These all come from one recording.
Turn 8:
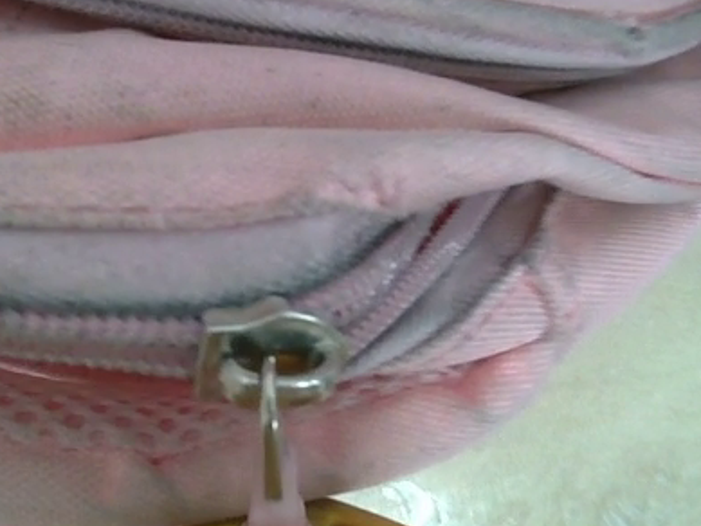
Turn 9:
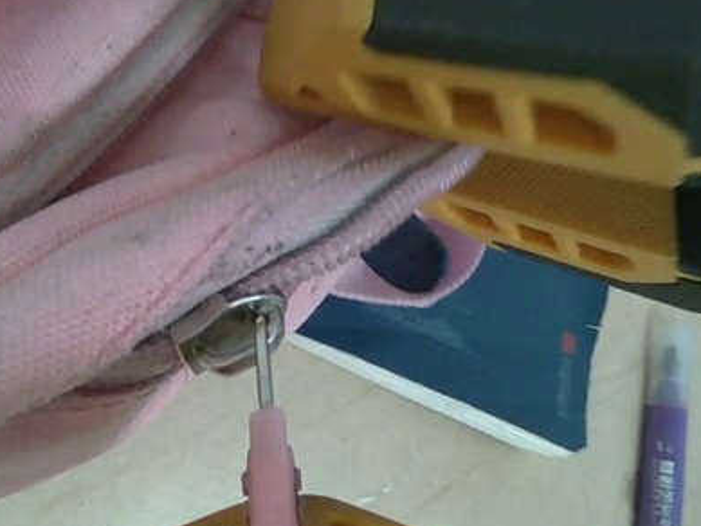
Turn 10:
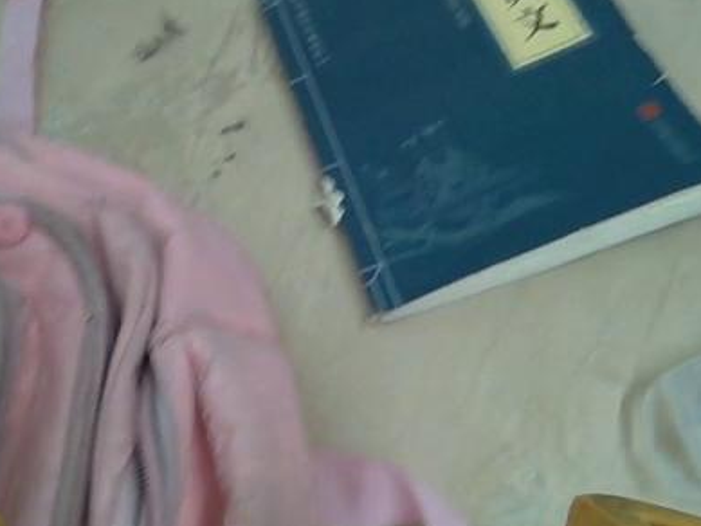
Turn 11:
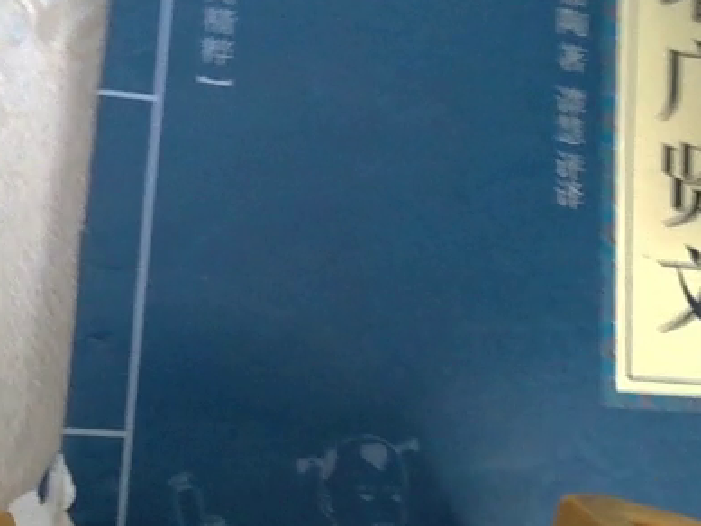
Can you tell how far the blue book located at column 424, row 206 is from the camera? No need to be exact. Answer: 113 millimetres
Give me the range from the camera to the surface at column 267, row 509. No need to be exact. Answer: 99 millimetres
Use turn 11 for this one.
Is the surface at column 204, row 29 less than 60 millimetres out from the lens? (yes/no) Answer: no
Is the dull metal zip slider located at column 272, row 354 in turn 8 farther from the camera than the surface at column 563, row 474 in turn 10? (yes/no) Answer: no
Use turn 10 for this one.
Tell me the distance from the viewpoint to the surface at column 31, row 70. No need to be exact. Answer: 348 millimetres
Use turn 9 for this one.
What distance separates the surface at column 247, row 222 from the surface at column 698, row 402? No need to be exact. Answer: 314 millimetres
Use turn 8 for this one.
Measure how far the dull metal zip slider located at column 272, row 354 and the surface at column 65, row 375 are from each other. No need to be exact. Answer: 23 millimetres
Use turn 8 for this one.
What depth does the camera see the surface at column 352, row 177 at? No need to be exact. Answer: 72 millimetres
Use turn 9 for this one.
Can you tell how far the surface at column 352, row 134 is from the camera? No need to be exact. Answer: 92 millimetres
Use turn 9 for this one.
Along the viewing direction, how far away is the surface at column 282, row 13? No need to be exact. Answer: 93 millimetres
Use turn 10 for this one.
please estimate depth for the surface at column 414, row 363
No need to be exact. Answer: 254 millimetres
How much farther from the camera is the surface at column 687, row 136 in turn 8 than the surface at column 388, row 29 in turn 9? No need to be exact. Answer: 29 millimetres
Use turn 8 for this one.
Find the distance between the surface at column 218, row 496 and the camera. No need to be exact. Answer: 78 millimetres
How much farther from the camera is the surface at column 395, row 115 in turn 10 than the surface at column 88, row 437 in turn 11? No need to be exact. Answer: 196 millimetres
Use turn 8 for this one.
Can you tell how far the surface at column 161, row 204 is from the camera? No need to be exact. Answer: 67 millimetres
